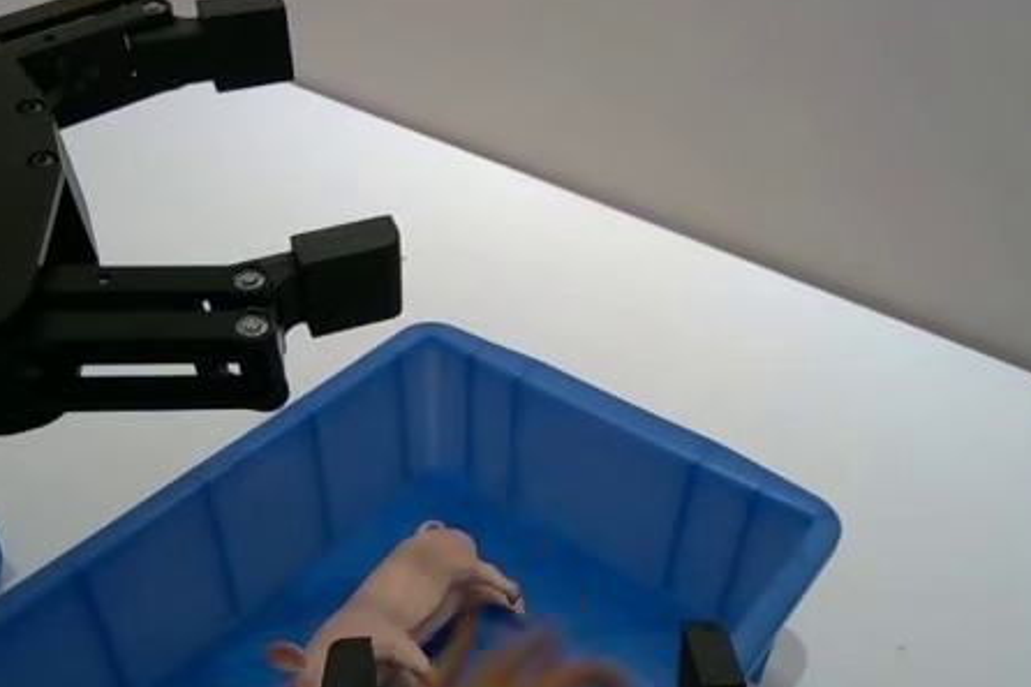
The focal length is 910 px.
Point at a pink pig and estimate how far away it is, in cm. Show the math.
Position in the image: (431, 579)
Endpoints: (359, 587), (426, 681)
Size in pixels = sqrt((426 - 359)^2 + (681 - 587)^2) = 115 px
Physical size: about 4.0 cm
Depth = focal length * physical size / size in pixels = 910 * 4.0 / 115 = 31.7 cm
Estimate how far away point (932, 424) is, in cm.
43.7
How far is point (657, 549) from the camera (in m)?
0.338
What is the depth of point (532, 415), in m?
0.344
